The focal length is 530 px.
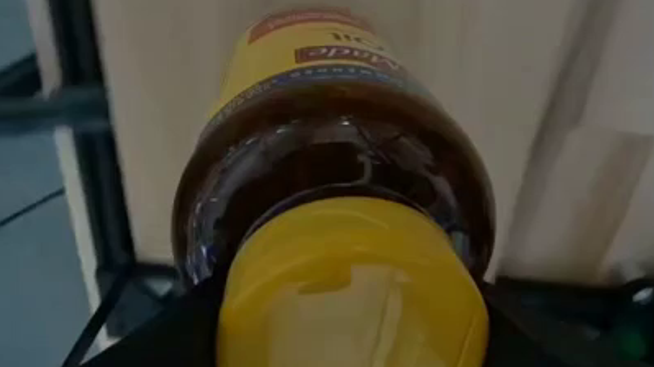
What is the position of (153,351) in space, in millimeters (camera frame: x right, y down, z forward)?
(-24, 23, 70)

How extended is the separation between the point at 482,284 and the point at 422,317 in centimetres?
2.4

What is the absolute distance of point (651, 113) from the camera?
278 millimetres

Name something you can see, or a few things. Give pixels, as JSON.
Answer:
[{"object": "shelf board", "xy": [545, 95]}]

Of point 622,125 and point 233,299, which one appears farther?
point 622,125

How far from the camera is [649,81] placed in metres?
0.271

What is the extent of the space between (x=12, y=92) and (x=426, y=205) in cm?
25.8

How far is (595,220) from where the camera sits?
31.0cm

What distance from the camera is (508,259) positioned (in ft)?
1.075

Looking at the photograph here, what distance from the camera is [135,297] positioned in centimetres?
33.6

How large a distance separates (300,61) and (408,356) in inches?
2.92

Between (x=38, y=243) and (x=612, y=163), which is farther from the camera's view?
(x=38, y=243)

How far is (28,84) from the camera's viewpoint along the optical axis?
0.280 m

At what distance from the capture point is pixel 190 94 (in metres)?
0.241

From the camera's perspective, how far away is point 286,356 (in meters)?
0.087

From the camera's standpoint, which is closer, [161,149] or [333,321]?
[333,321]

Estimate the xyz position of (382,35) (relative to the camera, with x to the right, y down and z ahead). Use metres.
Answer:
(0.022, -0.060, 0.223)

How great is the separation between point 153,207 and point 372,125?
0.192 m
